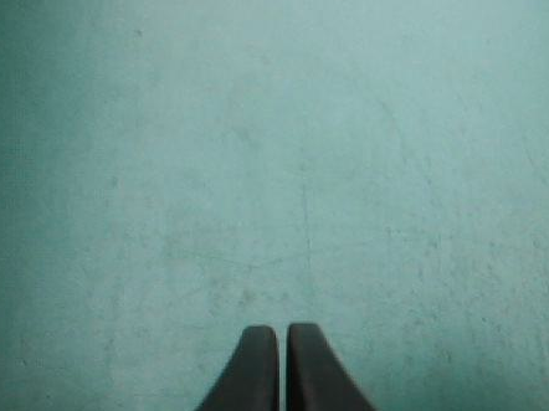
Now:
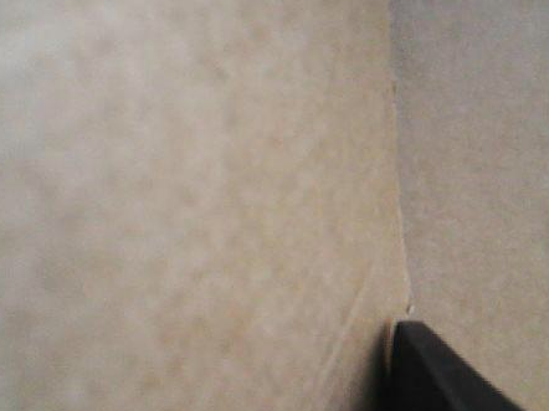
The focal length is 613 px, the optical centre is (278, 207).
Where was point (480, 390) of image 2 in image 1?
on the gripper
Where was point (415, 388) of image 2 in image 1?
on the gripper
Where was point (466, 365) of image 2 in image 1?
on the gripper
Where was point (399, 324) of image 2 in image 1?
on the gripper
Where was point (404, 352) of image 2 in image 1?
on the gripper
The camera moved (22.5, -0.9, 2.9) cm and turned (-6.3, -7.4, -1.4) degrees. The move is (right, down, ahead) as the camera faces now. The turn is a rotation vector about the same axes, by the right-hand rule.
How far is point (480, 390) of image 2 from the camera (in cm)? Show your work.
Match in image 1: it moves with the camera, so can't triangulate
Depth by eye ≈ 8.9 cm
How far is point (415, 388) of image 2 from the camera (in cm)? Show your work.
Match in image 1: it moves with the camera, so can't triangulate
Depth by eye ≈ 10.0 cm
